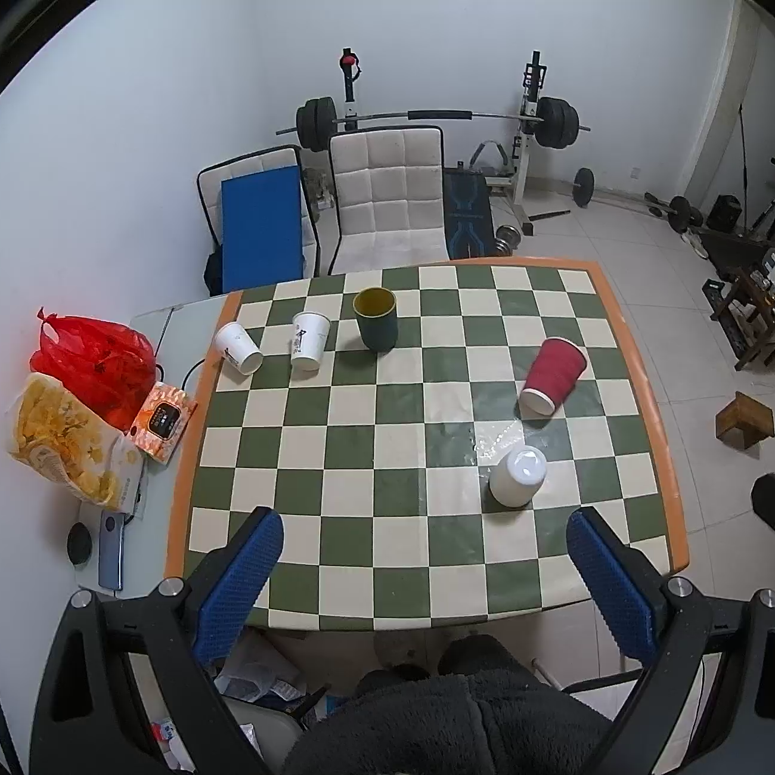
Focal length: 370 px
The longest measurement of the dark green cup at (x=378, y=318) is around 11.5 cm.
A grasp on the dark green cup at (x=378, y=318) requires a jaw opening of about 6.4 cm.
Judging by eye, the tissue pack is 53.1 cm from the camera.
Width-wise, the red ribbed cup at (x=555, y=375) comes in at 7.4 cm.
Looking at the white cup at (x=516, y=478) and the green-and-cream checkered table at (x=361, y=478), the one further back is the green-and-cream checkered table.
Measured in 3D, the distance from the barbell rack at (x=524, y=140) to the tissue pack at (x=164, y=421) is 217.3 cm.
